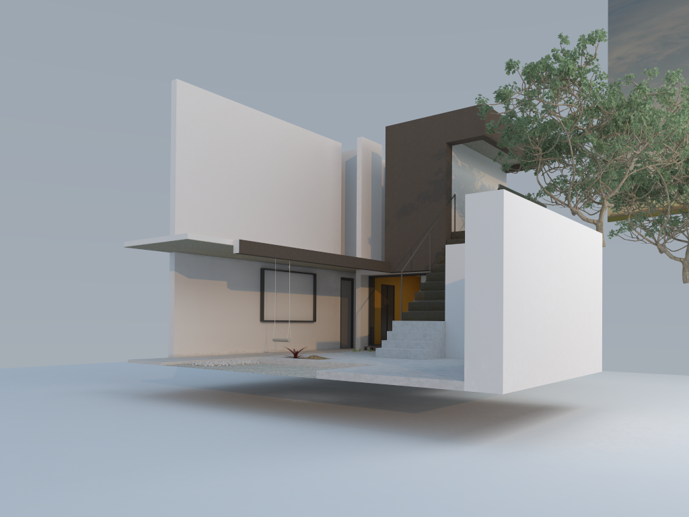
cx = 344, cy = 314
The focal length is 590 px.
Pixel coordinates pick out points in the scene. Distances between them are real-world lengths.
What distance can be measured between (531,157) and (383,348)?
17.2ft

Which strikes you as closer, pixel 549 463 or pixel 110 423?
pixel 549 463

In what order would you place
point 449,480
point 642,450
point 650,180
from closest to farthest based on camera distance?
point 449,480, point 642,450, point 650,180

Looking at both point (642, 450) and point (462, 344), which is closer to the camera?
point (642, 450)

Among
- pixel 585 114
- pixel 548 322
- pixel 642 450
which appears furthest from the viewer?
pixel 585 114

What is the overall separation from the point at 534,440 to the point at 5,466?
19.4ft

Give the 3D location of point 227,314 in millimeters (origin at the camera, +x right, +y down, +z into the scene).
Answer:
(-2645, 1, 13462)

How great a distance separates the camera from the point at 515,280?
7.11 m

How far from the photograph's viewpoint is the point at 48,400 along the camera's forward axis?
1075 cm

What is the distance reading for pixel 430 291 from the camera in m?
13.0

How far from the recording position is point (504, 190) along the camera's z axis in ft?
22.5

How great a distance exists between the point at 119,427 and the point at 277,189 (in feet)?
27.0

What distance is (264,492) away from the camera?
506 cm

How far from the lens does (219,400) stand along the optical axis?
10.9 m

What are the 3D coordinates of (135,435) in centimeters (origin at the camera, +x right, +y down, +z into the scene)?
(-265, 153, 754)

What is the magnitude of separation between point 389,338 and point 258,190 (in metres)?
5.01

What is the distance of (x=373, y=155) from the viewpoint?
54.4 feet

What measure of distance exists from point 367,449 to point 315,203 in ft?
33.4

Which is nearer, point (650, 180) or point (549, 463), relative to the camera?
point (549, 463)

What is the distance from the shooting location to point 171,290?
12396 mm

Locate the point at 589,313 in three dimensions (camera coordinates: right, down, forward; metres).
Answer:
(3.95, -0.02, 9.56)

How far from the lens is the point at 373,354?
1290 centimetres

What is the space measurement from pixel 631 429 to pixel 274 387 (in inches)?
290
